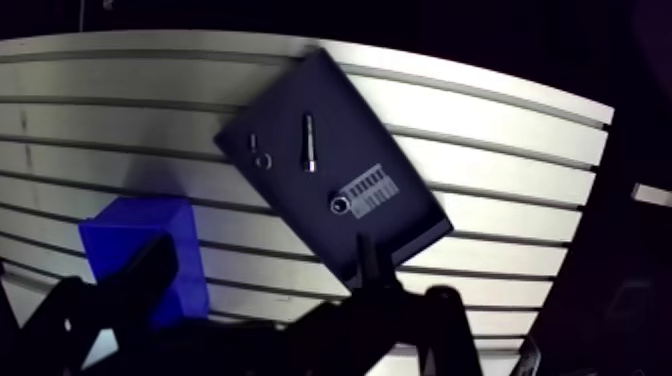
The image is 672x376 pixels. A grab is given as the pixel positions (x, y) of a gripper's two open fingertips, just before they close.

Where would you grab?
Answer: [[231, 102], [262, 122]]

